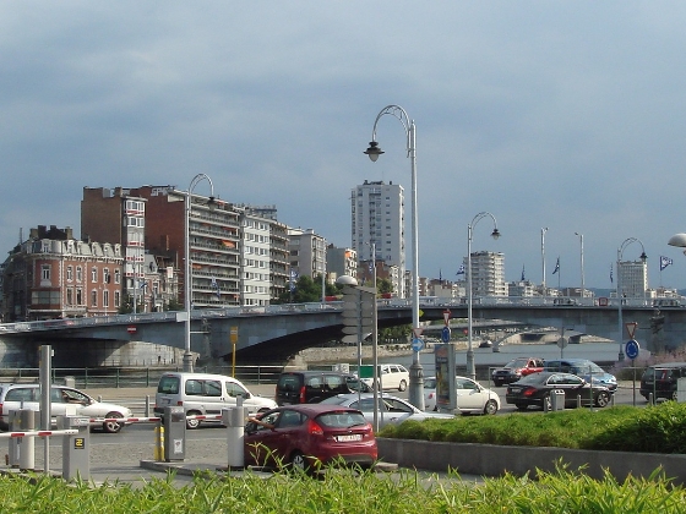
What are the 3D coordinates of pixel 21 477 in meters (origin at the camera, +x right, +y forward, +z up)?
(-2.45, 8.27, -1.69)

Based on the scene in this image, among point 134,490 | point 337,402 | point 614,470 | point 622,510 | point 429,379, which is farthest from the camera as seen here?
point 429,379

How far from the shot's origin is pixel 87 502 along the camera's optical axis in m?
6.74

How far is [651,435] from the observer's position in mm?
17223

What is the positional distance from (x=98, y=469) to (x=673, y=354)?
6449cm

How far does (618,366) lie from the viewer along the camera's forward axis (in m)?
67.1

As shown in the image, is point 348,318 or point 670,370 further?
point 670,370

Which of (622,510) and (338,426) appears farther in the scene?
(338,426)

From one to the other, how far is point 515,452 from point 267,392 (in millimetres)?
32673

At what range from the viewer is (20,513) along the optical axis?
640cm

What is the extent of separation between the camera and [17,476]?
8445mm

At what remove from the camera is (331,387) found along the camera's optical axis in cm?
3791

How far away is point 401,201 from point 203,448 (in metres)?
25.2

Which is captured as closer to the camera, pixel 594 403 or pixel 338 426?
pixel 338 426

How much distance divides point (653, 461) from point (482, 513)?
11.3m

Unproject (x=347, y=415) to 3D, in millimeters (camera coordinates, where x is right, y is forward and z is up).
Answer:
(75, 19397, -2818)

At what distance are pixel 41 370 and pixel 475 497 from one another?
1393 cm

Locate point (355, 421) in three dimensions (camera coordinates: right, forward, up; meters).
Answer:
(0.23, 19.37, -2.92)

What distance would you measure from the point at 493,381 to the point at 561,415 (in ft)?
126

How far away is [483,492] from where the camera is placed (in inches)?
267

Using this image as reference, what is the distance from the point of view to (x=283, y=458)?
18763mm

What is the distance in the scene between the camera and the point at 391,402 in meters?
29.3

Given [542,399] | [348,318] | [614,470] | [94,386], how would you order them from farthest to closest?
[94,386] > [542,399] > [348,318] > [614,470]
